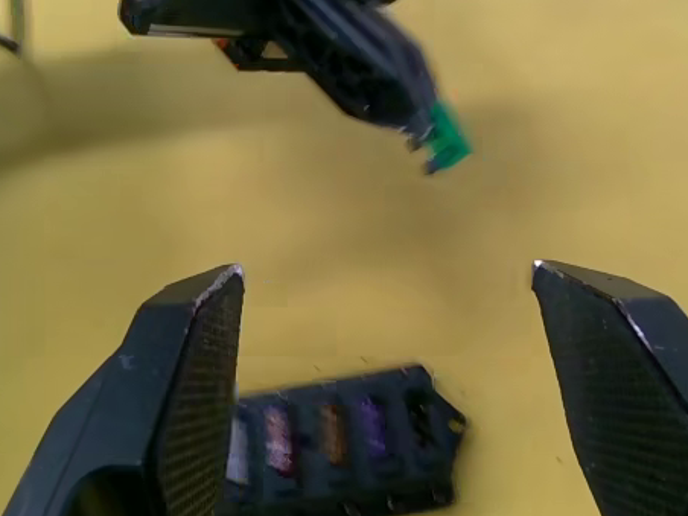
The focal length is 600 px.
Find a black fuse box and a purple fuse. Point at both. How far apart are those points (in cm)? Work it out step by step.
Black fuse box: pixel (358, 448), depth ~ 19.3 cm
Purple fuse: pixel (372, 410), depth ~ 20.0 cm
Offset across the image ~ 1.2 cm
Depth offset = 20.0 - 19.3 = 0.7 cm
Straight-line distance = sqrt(offset across the image**2 + depth offset**2) = sqrt(1.2**2 + 0.7**2) = 1.4 cm
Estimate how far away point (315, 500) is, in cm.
18.8
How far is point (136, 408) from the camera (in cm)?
6.3
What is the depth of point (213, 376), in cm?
8.0
